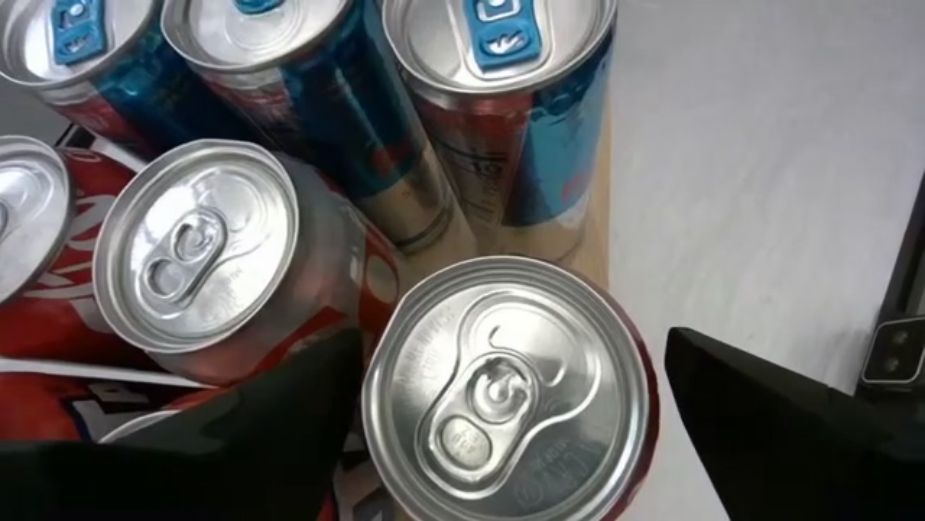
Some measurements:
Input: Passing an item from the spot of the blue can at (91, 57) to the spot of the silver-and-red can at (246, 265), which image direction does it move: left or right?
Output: right
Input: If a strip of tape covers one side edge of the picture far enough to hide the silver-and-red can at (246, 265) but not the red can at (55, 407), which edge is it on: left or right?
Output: right
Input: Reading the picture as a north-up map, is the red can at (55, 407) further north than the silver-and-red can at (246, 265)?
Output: no
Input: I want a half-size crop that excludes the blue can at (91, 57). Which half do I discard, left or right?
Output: left
